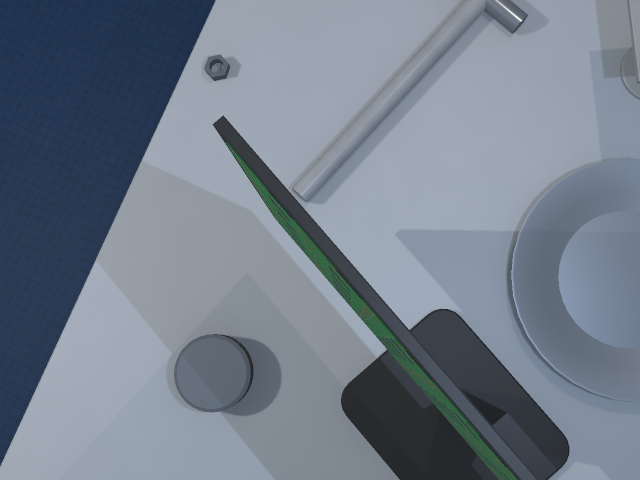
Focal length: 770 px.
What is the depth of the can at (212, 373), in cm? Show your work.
Real size ~ 8.7 cm
Opposite edges: (174, 373), (253, 373)
Apparent size = 253 - 174 = 79 px
Distance from the camera = focal length * real size / apparent size = 770 * 8.7 / 79 = 84.8 cm
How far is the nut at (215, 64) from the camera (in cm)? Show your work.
Real size ~ 3.1 cm
Opposite edges: (208, 57), (226, 76)
Apparent size = sqrt((226 - 208)**2 + (76 - 57)**2) = 26 px
Distance from the camera = focal length * real size / apparent size = 770 * 3.1 / 26 = 91.8 cm
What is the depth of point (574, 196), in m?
0.88
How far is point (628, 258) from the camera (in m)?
0.88
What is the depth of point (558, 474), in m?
0.85
